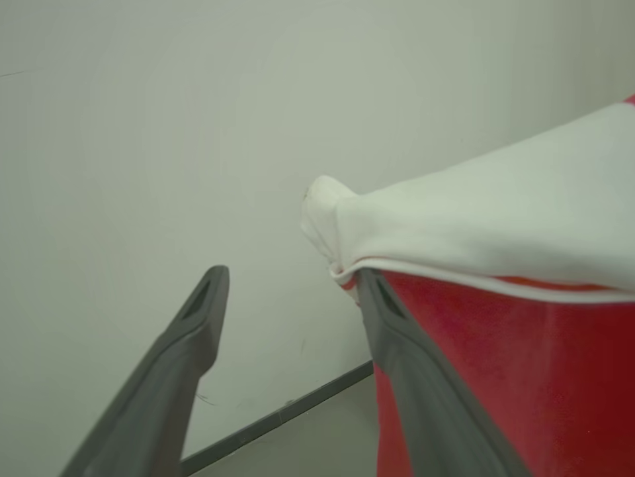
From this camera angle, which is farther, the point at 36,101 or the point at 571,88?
the point at 571,88

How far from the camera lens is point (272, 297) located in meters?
0.774

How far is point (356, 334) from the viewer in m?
0.913

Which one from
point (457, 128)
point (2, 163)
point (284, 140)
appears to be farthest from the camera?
point (457, 128)

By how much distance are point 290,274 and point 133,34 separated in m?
0.573

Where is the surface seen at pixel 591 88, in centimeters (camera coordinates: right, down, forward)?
(99.4, -54.4, 119.6)

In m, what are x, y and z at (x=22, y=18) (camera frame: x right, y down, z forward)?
(-0.480, -0.361, 0.482)

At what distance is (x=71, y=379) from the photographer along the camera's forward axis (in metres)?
0.597

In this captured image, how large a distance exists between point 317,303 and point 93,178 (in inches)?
22.40

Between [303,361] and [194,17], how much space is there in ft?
2.654

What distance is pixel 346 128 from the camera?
783 mm

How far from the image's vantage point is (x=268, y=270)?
759 millimetres

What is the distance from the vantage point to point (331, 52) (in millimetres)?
732

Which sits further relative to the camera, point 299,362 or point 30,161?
point 299,362

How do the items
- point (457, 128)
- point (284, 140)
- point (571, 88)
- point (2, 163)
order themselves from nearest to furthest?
point (2, 163) < point (284, 140) < point (457, 128) < point (571, 88)

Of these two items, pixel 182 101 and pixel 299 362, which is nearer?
pixel 182 101

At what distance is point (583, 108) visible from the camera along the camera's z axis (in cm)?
119.4

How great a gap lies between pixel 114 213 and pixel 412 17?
0.812 meters

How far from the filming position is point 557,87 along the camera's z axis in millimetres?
1099

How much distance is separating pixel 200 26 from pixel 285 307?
62.3 centimetres

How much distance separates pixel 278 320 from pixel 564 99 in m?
1.212

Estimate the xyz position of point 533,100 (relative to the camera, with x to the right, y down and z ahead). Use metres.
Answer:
(0.686, -0.439, 1.057)

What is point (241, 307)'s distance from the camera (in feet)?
2.432
